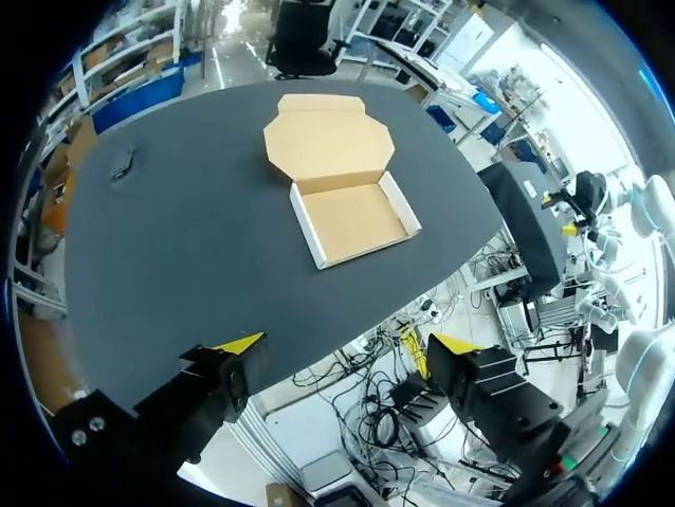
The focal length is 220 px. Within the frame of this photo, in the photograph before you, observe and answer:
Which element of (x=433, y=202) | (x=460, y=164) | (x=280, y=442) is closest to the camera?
(x=433, y=202)

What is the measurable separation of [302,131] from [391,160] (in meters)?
0.249

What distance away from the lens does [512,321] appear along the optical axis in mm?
1245

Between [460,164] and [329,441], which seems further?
[329,441]

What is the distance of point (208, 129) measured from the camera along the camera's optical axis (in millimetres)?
379

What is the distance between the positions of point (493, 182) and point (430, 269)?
36.23 inches

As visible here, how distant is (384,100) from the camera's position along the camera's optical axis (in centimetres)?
63.4

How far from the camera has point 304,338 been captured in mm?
304

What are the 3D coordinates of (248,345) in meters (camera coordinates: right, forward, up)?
(-0.042, 0.091, -0.042)

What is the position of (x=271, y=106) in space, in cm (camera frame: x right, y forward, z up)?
(-17.1, 45.7, 37.2)

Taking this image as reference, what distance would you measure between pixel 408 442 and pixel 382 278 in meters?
1.063

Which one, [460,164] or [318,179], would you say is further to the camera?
[460,164]

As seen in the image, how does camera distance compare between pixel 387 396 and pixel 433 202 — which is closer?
pixel 433 202

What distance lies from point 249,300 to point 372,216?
26.7cm

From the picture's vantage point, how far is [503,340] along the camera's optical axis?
139.2 cm

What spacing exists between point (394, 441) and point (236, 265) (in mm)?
1115

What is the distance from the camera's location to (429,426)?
0.696 meters

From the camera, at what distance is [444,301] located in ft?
4.371

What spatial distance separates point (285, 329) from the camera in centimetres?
30.0

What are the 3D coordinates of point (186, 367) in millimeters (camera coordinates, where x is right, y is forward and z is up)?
(-60, 65, -44)

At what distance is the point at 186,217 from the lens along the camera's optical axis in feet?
1.006

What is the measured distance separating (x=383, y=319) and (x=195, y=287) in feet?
0.989

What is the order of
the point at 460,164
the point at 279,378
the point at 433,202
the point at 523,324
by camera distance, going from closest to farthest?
1. the point at 279,378
2. the point at 433,202
3. the point at 460,164
4. the point at 523,324
